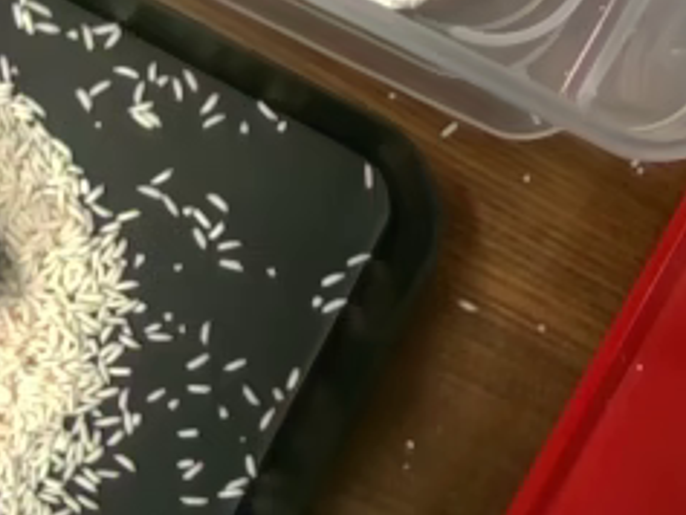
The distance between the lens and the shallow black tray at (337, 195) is 260 millimeters.
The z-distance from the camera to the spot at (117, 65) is 255 millimeters.
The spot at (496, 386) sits 269 millimeters from the camera.
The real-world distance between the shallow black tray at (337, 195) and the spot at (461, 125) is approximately 40 millimeters.
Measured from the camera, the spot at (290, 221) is 261 millimeters away.
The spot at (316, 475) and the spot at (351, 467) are 11 millimeters apart.
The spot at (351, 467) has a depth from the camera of 272 millimeters.
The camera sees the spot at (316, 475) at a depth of 268 millimeters.
